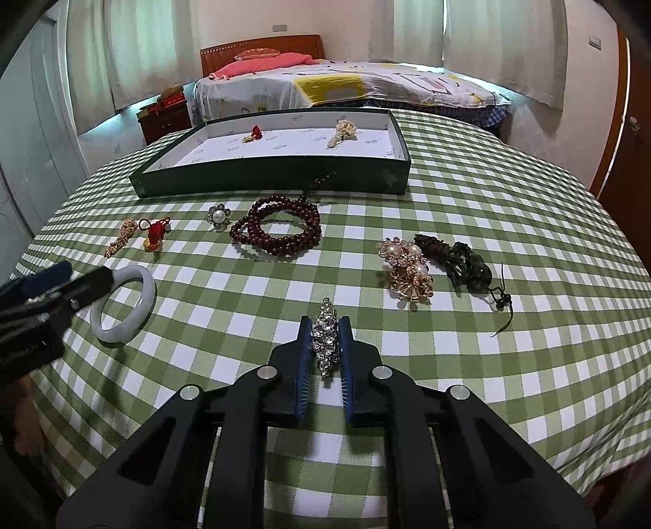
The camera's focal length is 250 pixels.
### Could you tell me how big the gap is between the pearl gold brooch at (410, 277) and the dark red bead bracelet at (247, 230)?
Approx. 42 mm

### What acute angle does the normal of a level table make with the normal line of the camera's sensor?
Approx. 43 degrees

